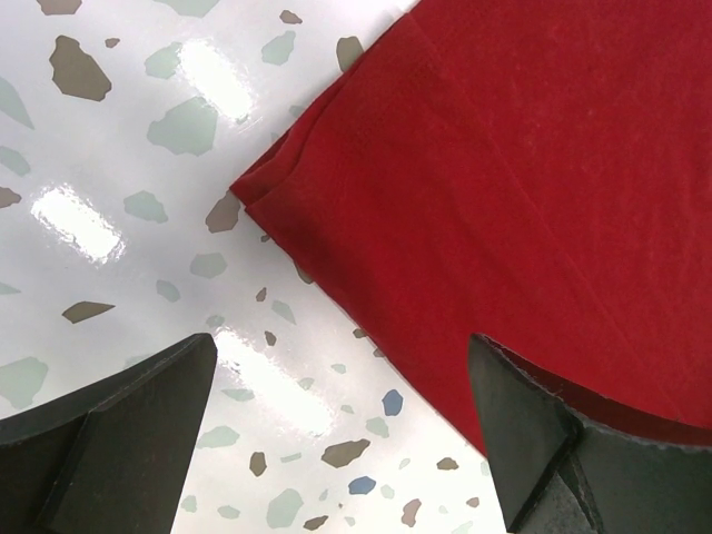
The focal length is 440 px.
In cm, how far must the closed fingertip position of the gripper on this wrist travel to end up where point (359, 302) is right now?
6.6

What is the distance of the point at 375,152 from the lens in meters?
0.20

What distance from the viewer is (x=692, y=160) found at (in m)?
0.26

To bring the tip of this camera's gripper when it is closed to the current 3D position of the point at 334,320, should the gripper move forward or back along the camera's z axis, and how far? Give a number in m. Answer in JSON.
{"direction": "forward", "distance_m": 0.064}

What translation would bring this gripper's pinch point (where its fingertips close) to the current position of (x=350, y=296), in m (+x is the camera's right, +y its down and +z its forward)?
(0.002, -0.012, 0.063)

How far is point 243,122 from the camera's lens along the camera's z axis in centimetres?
18.0

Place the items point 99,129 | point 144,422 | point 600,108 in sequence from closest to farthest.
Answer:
point 144,422, point 99,129, point 600,108

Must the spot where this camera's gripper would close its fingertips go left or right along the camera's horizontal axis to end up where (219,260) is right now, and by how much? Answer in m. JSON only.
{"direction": "left", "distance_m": 0.054}

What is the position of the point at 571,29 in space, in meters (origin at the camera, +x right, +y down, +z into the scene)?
(0.105, -0.122, 0.217)

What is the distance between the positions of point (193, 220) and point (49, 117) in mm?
62

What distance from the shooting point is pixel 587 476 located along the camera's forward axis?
2.79 inches

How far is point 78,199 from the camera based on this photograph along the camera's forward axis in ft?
0.55

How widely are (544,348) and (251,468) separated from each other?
17.6cm

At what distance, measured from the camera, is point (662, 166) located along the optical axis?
0.837ft

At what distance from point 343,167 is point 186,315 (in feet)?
0.31

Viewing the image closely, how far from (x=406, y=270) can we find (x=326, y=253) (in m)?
0.04

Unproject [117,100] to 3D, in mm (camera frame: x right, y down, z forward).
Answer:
(-94, -65, 164)

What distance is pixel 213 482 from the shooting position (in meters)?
0.21

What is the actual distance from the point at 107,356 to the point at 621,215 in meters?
0.28

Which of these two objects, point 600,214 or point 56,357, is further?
point 600,214

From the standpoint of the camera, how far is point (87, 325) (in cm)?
17.8

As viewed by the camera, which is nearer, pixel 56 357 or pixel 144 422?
pixel 144 422

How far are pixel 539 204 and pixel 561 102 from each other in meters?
0.05

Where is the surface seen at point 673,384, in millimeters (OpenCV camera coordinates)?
(220, 81, 304)

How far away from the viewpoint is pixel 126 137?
6.60 inches

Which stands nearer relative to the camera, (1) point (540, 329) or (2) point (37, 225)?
(2) point (37, 225)

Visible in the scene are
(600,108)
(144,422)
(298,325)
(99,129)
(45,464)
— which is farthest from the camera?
(600,108)
